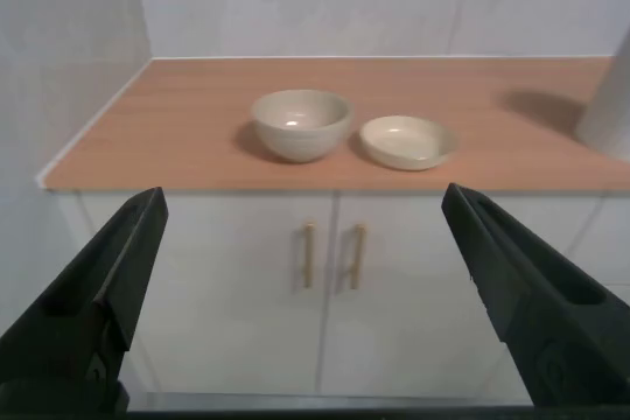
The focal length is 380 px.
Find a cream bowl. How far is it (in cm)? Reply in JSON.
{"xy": [301, 117], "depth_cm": 60.8}
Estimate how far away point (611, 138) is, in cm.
56.5
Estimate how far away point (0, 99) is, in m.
0.459
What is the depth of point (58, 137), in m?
0.567
